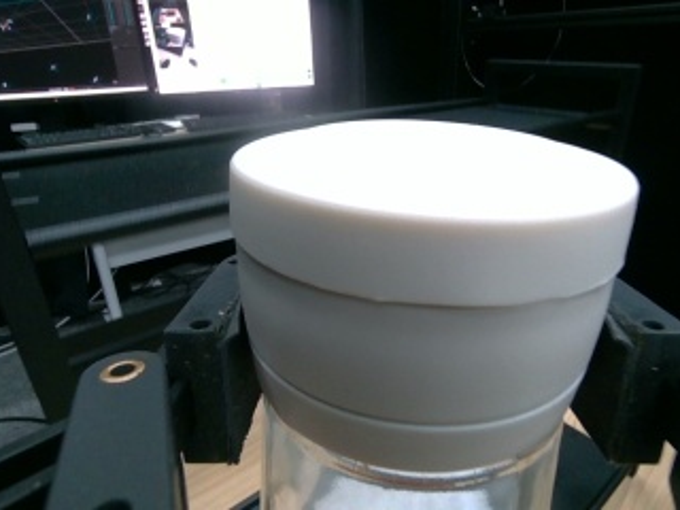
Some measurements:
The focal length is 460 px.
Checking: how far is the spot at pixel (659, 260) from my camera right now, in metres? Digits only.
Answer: 1.070
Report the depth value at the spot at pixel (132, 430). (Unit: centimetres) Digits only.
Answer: 5.6
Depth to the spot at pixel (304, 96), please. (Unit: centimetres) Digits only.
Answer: 223.6
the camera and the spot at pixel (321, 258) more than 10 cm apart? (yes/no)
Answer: no
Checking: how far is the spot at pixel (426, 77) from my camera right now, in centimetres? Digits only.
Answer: 145.4
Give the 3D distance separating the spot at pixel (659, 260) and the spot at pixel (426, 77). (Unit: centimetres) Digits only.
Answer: 85.0
